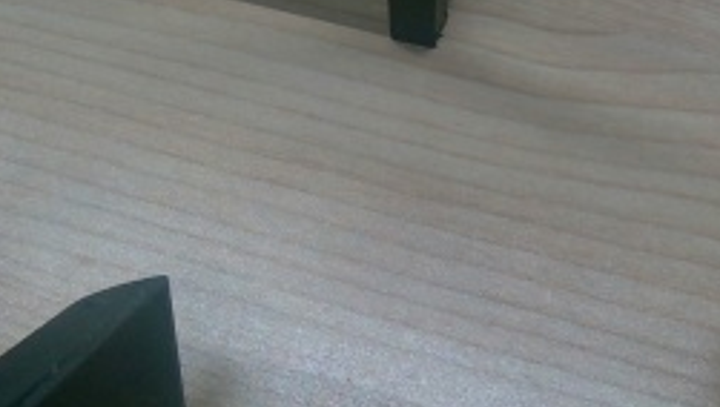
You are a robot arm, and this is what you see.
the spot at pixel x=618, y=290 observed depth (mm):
108
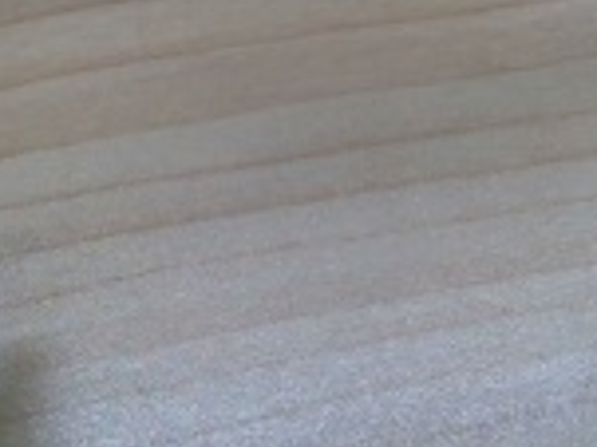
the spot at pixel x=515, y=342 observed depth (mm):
77
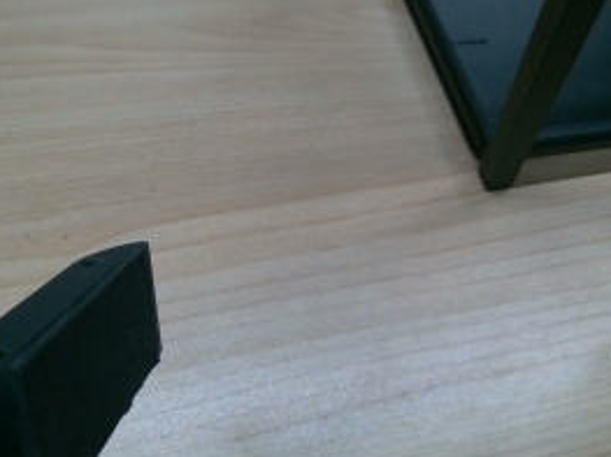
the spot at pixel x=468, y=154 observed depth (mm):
149
